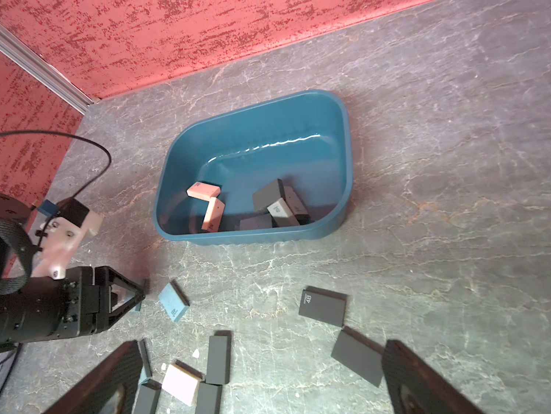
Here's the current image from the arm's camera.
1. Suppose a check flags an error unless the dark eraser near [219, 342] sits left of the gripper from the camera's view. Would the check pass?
yes
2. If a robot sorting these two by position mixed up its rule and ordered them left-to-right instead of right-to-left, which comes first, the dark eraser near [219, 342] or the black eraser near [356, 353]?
the dark eraser
